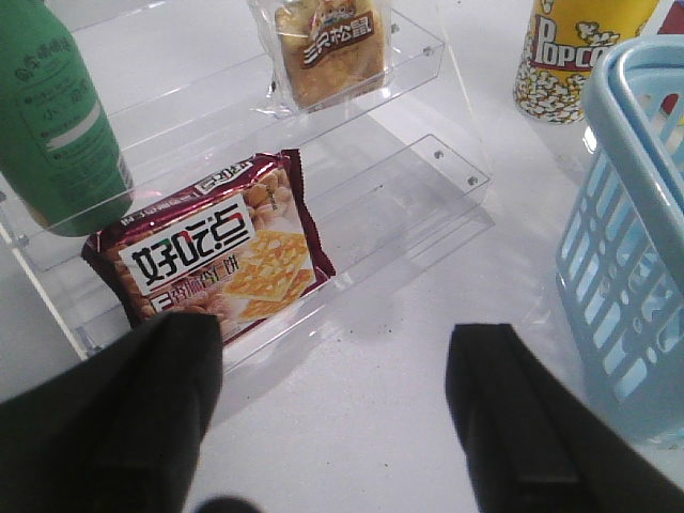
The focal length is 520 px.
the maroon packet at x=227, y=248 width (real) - 13.6 centimetres.
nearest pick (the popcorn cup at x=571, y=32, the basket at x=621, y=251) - The basket.
